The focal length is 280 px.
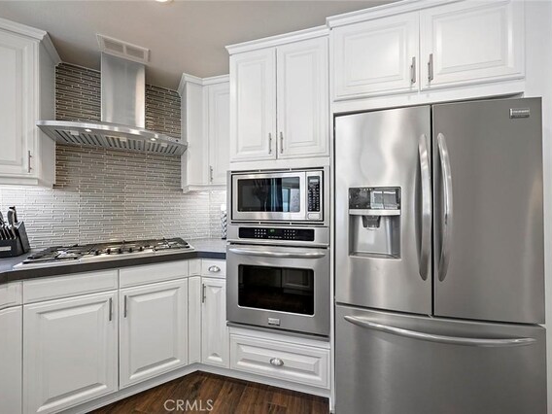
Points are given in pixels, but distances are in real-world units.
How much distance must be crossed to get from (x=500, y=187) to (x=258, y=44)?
1.70m

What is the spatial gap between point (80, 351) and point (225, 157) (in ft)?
5.64

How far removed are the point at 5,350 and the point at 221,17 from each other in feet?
7.18

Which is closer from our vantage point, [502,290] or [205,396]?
[502,290]

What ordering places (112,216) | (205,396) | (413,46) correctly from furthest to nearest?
(112,216), (205,396), (413,46)

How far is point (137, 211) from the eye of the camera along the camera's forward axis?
8.41 feet

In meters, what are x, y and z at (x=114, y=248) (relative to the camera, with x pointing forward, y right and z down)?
(2.03, -1.17, 0.30)

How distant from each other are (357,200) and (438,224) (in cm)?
40

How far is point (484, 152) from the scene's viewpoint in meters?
1.35

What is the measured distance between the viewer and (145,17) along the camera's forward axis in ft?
5.67

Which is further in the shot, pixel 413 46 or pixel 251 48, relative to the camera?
pixel 251 48

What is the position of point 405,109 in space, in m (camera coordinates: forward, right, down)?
(1.47, 0.66, -0.50)

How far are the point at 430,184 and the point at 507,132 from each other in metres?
0.39

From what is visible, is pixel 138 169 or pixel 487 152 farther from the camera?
pixel 138 169

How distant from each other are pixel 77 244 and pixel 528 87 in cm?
309

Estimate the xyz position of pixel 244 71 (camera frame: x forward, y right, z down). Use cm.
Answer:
(205, -23, -98)

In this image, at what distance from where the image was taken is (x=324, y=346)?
1.81m

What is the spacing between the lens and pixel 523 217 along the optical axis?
4.30 feet

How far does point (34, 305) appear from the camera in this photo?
4.96 feet

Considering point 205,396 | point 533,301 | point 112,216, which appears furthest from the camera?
point 112,216

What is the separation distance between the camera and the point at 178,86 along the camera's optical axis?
2677mm

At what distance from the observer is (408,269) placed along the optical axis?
145 centimetres

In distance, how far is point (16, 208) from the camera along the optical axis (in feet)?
6.54
